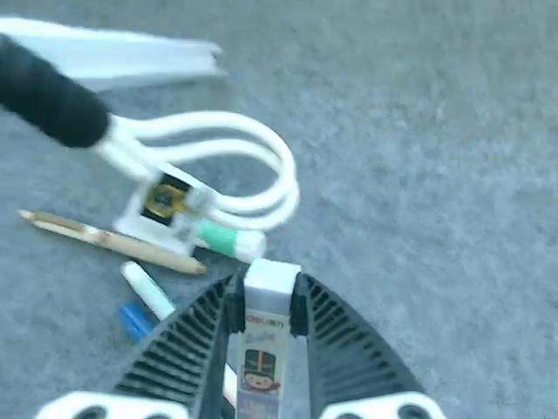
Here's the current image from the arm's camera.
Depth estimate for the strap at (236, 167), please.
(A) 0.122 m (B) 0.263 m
(B) 0.263 m
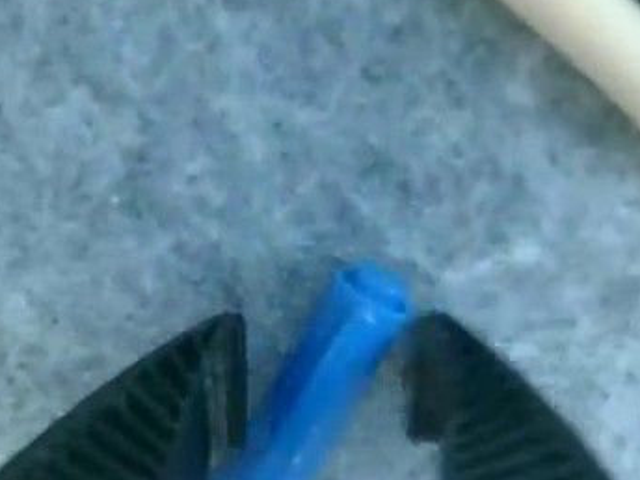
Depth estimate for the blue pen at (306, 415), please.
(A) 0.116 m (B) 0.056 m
(A) 0.116 m
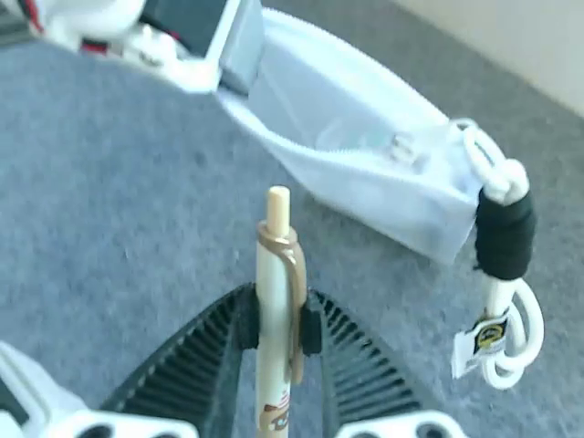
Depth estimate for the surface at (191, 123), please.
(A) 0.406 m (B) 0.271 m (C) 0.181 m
(A) 0.406 m
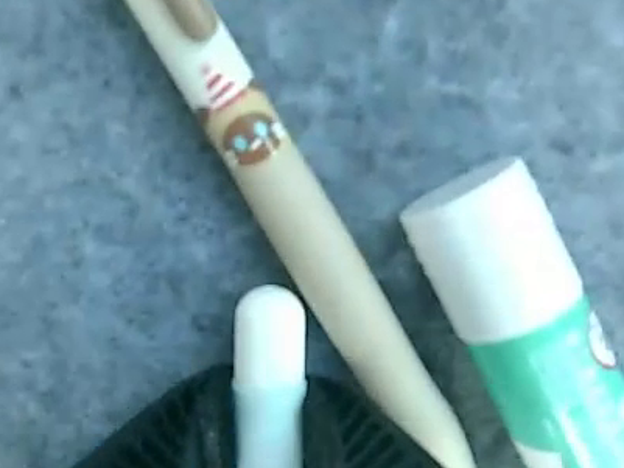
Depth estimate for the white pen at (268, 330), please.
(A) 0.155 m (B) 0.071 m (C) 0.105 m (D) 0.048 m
(C) 0.105 m
